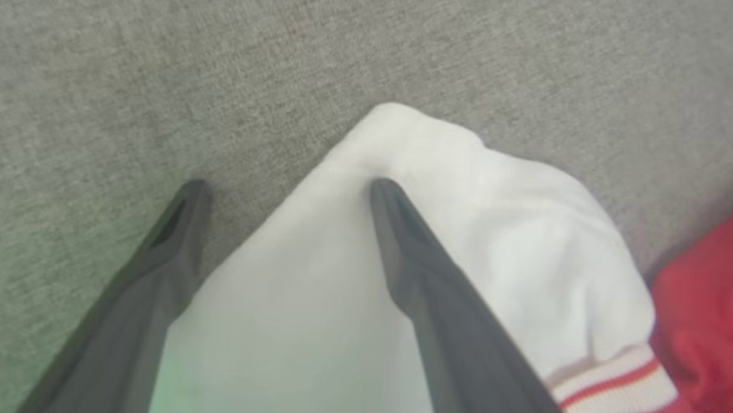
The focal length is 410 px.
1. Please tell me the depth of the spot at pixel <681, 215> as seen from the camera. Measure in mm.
150
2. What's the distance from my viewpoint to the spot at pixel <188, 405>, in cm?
9.6
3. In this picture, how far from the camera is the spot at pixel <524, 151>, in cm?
12.2
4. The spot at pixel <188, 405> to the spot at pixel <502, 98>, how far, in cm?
11.4
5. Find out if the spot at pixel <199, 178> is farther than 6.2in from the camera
no
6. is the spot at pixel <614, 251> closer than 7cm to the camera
no
